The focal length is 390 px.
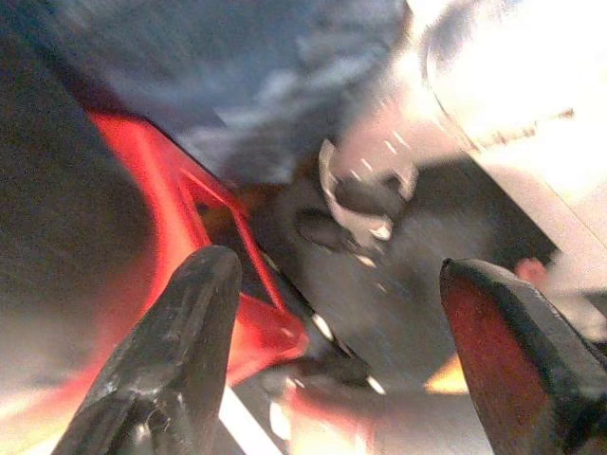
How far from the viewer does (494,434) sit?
0.077 metres

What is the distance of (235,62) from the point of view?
1.285 ft

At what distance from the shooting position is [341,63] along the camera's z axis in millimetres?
485

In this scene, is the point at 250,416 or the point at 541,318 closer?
the point at 541,318

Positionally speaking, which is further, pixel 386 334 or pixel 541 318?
pixel 386 334

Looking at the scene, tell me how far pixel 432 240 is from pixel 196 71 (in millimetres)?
471

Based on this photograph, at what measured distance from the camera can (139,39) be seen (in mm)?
323

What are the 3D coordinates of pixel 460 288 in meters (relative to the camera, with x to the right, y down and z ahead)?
(0.037, 0.014, 0.091)

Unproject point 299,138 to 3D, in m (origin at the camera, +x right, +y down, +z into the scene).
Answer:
(-0.010, -0.139, 0.588)

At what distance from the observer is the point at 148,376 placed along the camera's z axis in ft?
0.190

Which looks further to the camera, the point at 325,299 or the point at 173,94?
the point at 325,299

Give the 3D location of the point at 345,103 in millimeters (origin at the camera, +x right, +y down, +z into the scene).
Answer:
(60, -189, 575)

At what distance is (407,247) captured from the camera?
2.196 feet

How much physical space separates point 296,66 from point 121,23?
0.194 meters

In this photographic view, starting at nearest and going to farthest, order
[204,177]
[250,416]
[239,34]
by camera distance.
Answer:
[239,34] → [204,177] → [250,416]

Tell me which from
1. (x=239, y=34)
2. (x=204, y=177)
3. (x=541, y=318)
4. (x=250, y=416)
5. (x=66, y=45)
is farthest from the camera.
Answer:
(x=250, y=416)

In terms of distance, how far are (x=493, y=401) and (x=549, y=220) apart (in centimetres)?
70.1

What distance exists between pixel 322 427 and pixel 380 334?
0.410m

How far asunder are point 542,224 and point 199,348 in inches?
29.18

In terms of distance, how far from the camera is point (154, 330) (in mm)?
64

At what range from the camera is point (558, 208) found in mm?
648

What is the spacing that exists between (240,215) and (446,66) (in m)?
0.497

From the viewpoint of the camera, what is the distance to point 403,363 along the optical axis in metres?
0.673
